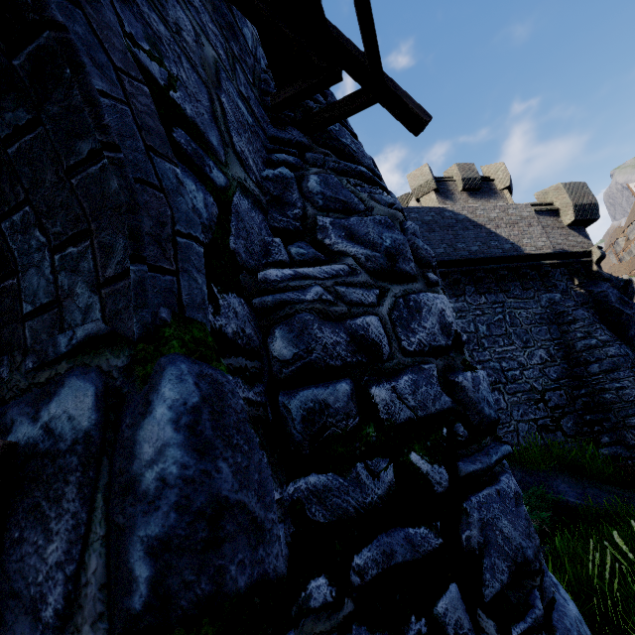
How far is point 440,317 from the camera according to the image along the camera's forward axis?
7.05ft

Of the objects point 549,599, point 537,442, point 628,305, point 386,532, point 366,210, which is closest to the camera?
point 386,532

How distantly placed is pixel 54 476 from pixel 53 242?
692 mm

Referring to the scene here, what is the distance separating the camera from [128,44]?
123 centimetres

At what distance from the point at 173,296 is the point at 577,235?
17177 millimetres

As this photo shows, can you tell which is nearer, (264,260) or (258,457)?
(258,457)

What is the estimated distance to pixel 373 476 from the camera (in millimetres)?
1514

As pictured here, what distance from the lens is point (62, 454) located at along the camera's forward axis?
818 millimetres

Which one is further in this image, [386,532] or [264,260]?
[264,260]

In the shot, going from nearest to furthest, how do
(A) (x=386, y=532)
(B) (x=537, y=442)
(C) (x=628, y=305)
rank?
1. (A) (x=386, y=532)
2. (B) (x=537, y=442)
3. (C) (x=628, y=305)

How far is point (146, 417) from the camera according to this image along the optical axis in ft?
2.55

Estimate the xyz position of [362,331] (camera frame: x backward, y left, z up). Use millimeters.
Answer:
(-1738, -247, -79)

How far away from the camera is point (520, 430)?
10.1 meters

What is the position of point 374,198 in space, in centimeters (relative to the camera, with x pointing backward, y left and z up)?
(-257, -46, 96)

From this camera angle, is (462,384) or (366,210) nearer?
(462,384)

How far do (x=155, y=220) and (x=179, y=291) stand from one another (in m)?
0.22

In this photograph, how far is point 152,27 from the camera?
1.43 meters

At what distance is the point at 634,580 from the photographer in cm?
458

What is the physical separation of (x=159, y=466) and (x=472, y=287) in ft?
42.7

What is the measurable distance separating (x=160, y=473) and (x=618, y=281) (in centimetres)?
1967

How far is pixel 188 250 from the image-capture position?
1.09m

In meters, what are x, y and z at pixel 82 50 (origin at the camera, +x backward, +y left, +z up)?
(-0.88, 0.65, 0.74)

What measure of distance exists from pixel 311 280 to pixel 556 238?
15.3 m
